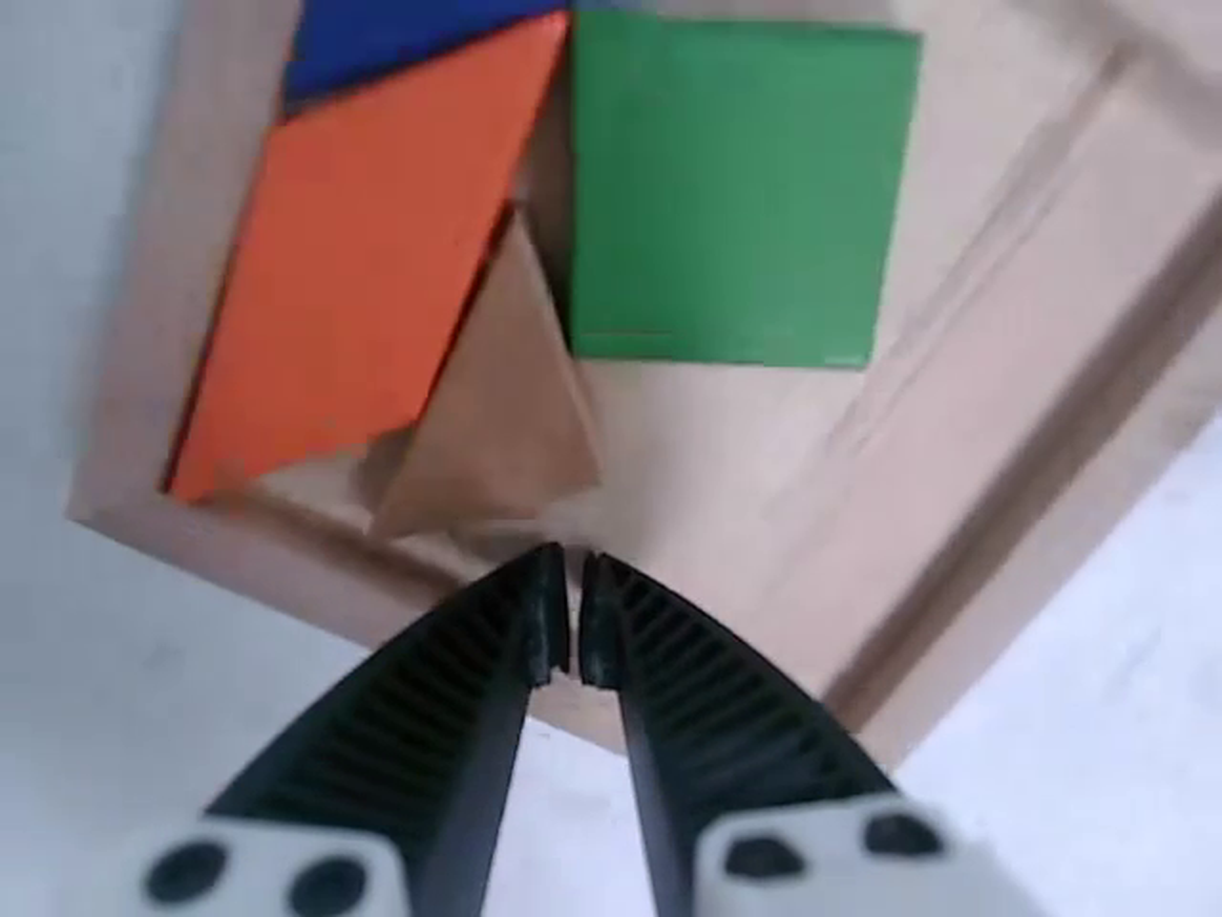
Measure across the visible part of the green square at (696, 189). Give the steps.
Real size ≈ 3.7 cm
Endpoints: (575, 183), (896, 200)
Size in pixels = √((896 - 575)² + (200 - 183)²) = 321 px
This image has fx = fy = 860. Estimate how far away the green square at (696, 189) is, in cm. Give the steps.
Depth = focal length × real size / size in pixels = 860 × 3.7 / 321 = 9.9 cm
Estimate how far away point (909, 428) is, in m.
0.117
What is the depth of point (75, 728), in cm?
14.0
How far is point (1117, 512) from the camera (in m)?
0.121
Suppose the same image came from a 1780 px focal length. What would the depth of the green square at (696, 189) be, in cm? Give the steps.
Depth = focal length × real size / size in pixels = 1780 × 3.7 / 321 = 20.5 cm
